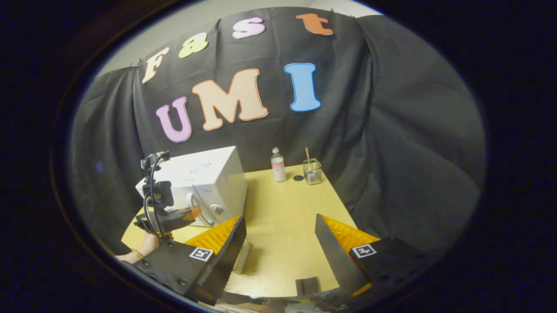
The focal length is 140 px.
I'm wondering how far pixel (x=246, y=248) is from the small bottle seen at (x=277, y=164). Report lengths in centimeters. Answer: 44.7
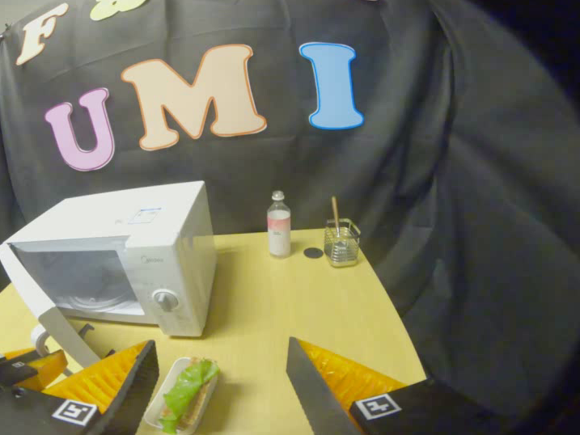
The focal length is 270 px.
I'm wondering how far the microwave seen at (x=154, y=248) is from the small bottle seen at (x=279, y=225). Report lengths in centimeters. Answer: 38.2
